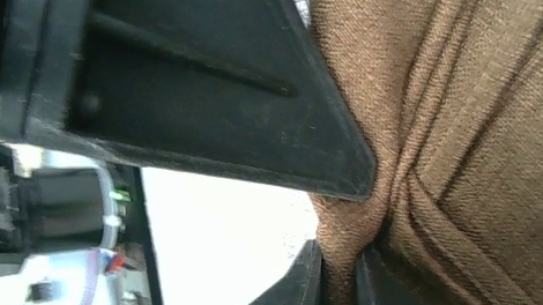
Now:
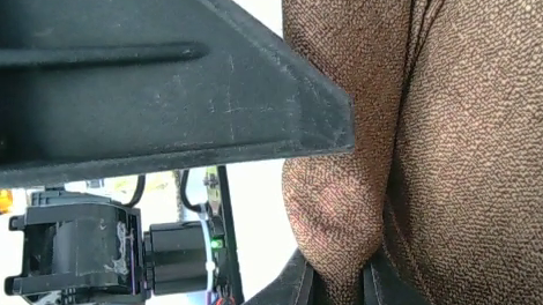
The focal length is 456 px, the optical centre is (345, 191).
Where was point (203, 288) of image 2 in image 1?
[98, 245]
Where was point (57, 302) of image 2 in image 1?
out of view
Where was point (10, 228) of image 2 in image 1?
out of view
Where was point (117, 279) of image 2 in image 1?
out of view
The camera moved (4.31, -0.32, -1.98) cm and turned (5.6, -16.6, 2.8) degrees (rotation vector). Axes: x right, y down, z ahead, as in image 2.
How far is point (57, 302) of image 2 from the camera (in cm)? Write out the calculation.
In image 1: out of view, so can't triangulate
Depth ≈ 31.8 cm
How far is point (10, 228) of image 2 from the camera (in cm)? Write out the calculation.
In image 1: out of view, so can't triangulate
Depth ≈ 31.0 cm
